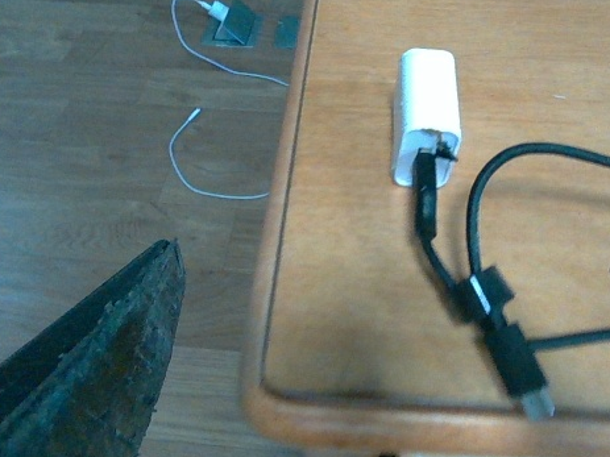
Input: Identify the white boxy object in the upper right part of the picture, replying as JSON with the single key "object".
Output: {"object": "charger"}
Input: Give the lateral move that would center the gripper on the charger @ (427, 113). Roughly is fine. Say it as you would aloud.
Output: Right by three centimetres
Input: please estimate depth for the charger @ (427, 113)
Roughly is fine. Say it as you would aloud.
Output: Twenty-one centimetres
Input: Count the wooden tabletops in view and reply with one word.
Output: One
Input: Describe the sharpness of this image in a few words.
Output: Soft and slightly blurry
